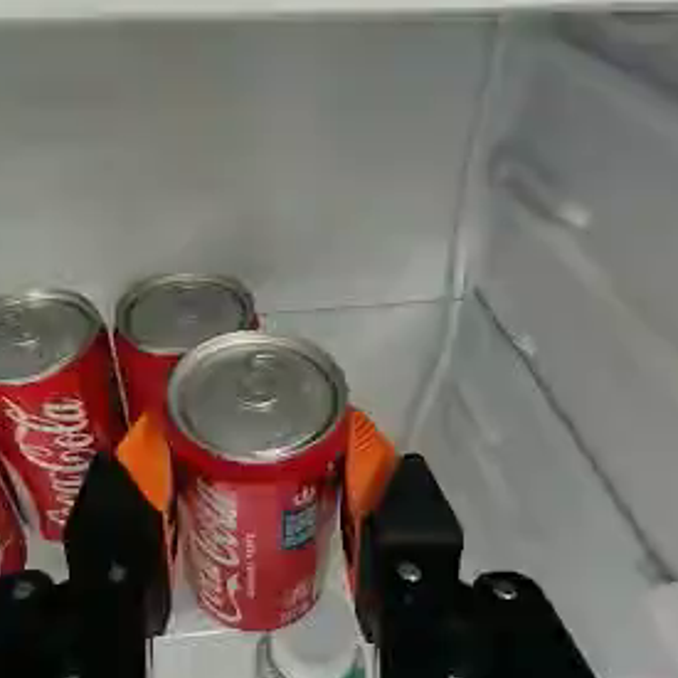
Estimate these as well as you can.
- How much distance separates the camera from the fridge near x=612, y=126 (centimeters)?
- Roughly 26.4 centimeters
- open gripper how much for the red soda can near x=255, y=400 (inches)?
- Roughly 1.5 inches
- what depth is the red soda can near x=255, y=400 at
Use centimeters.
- Roughly 14.3 centimeters
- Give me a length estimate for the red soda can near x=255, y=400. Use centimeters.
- Roughly 8.6 centimeters
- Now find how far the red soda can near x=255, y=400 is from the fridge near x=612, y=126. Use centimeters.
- Roughly 22.9 centimeters
